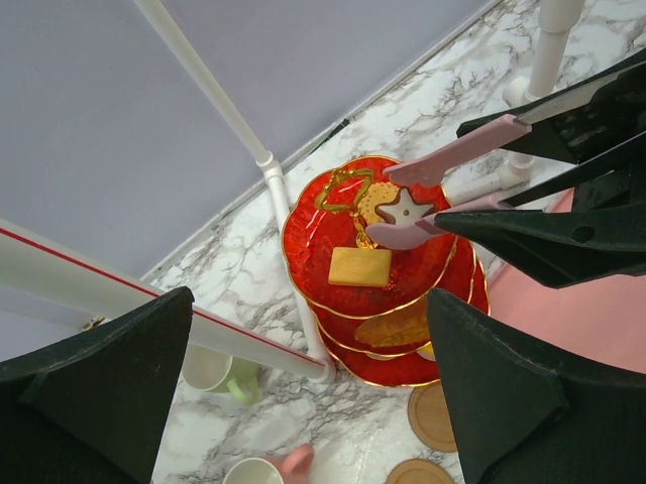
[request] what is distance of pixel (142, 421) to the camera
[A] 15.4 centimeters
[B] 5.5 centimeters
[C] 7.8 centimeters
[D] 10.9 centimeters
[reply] [D] 10.9 centimeters
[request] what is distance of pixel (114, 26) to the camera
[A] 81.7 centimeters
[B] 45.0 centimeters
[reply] [B] 45.0 centimeters
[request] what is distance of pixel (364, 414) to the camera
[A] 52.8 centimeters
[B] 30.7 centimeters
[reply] [A] 52.8 centimeters
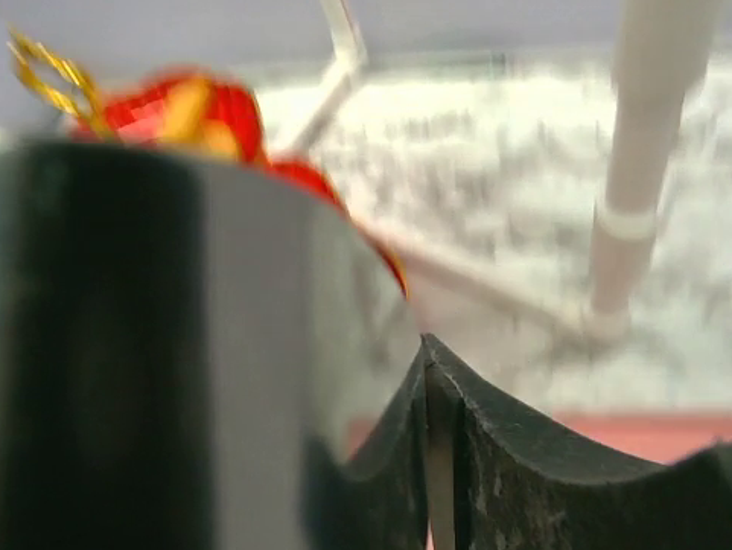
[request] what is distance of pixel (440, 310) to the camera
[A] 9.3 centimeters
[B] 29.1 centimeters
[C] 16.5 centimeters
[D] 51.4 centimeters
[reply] [D] 51.4 centimeters
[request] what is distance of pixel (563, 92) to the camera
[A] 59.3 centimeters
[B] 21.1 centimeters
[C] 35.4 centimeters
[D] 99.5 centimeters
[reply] [A] 59.3 centimeters
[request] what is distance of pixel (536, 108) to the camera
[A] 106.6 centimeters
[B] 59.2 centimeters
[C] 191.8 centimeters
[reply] [B] 59.2 centimeters
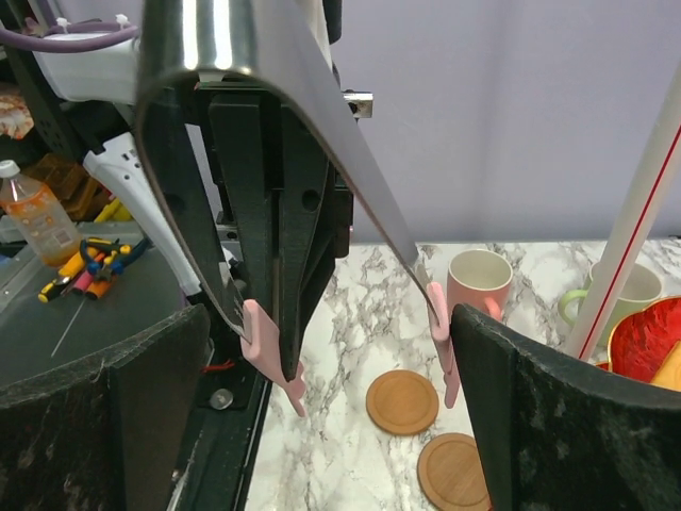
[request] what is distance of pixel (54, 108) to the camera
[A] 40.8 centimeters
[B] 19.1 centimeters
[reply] [A] 40.8 centimeters
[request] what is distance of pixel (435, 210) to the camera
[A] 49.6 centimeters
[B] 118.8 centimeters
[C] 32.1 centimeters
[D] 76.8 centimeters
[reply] [D] 76.8 centimeters
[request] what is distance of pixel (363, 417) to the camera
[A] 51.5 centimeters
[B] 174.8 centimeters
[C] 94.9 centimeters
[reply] [A] 51.5 centimeters
